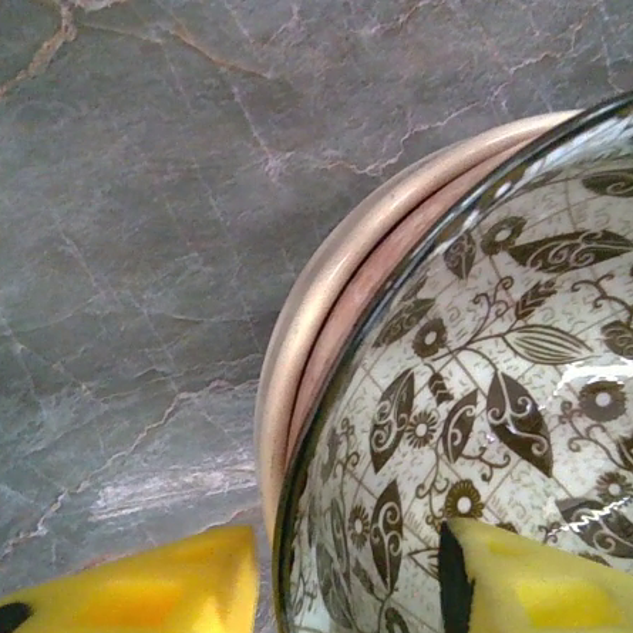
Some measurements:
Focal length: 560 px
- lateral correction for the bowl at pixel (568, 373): 5.2 cm to the right.
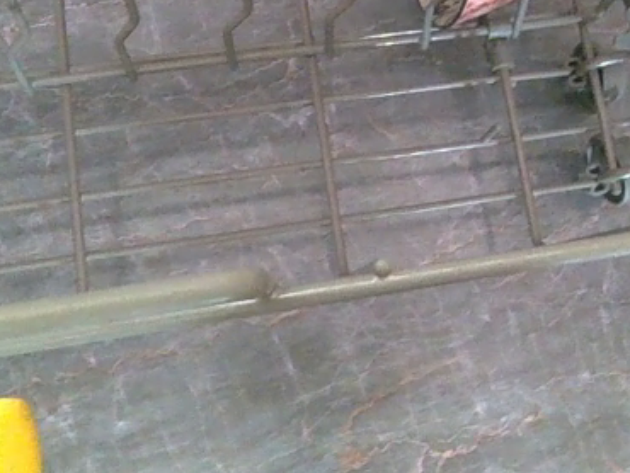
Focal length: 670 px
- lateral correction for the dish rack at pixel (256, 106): 5.8 cm to the left.
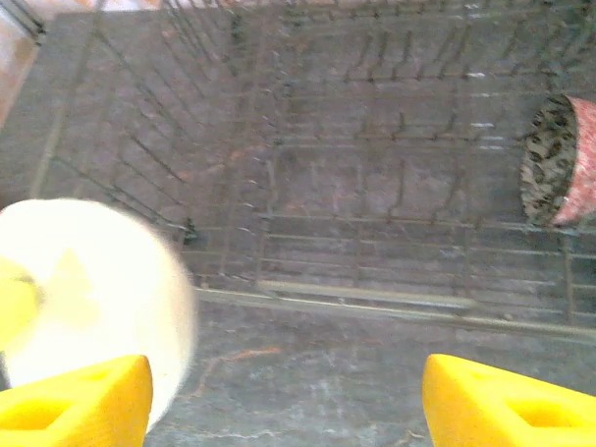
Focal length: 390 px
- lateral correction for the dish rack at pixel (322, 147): 4.7 cm to the right.
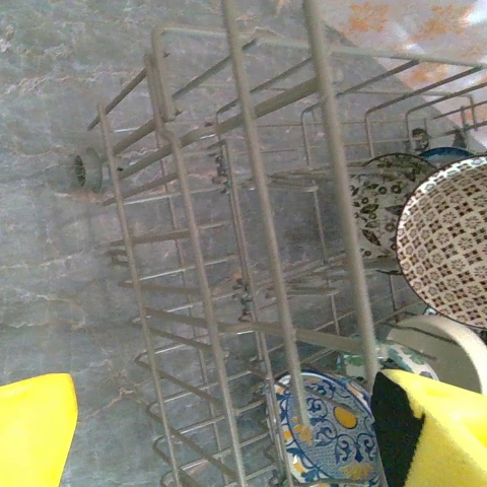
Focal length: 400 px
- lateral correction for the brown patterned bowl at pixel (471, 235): 19.0 cm to the right.
